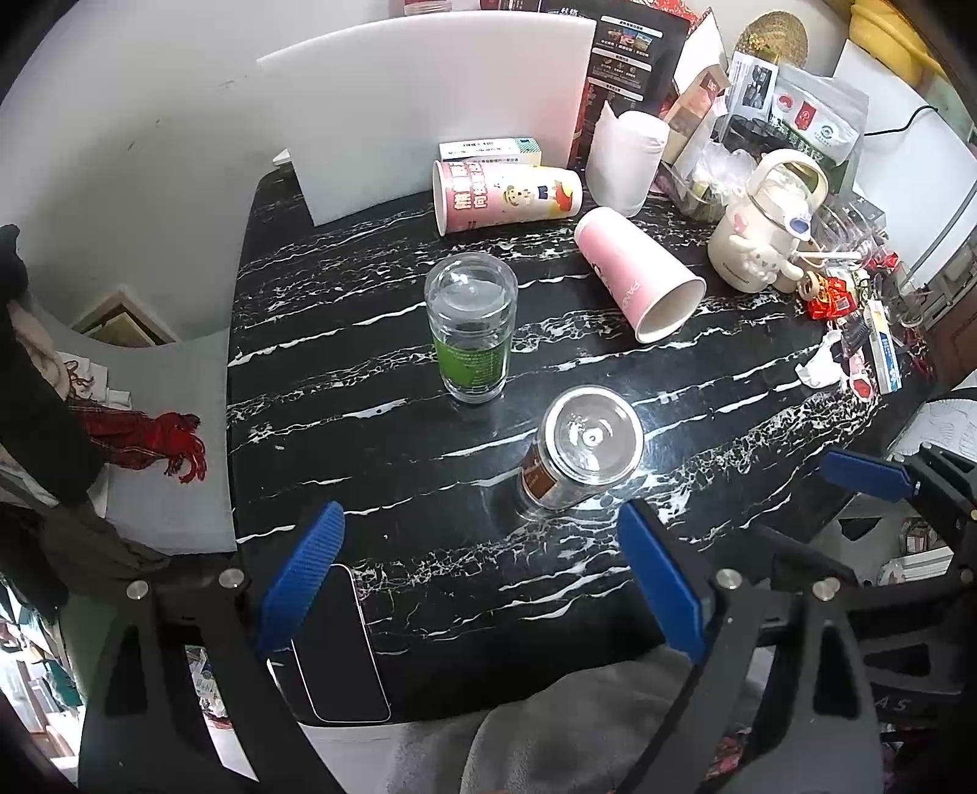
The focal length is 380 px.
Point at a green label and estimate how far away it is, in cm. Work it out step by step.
Pixel: (472, 364)
Edges: (438, 363), (504, 363)
Size in pixels = 504 − 438 = 66 px
Real size ≈ 5.1 cm
Distance = focal length × real size / size in pixels = 380 × 5.1 / 66 = 29.4 cm
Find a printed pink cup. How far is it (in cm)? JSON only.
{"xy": [506, 195], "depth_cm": 37.7}
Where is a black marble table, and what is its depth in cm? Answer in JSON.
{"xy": [379, 463], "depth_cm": 32.3}
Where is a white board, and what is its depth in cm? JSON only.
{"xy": [427, 103], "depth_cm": 34.0}
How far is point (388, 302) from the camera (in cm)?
39.3
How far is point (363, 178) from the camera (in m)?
0.414
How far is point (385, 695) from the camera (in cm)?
23.5
